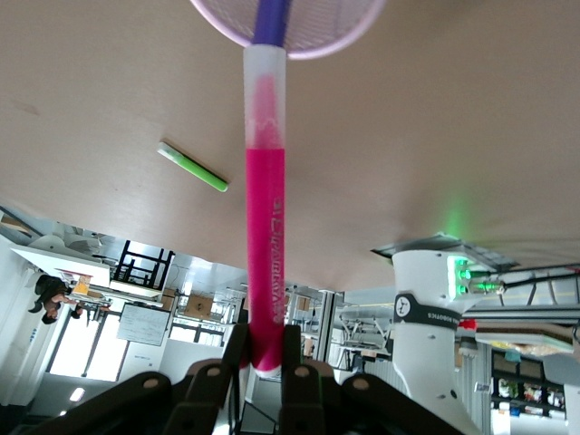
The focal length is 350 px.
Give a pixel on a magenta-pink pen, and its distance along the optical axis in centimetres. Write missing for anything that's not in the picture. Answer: [265, 227], 12cm
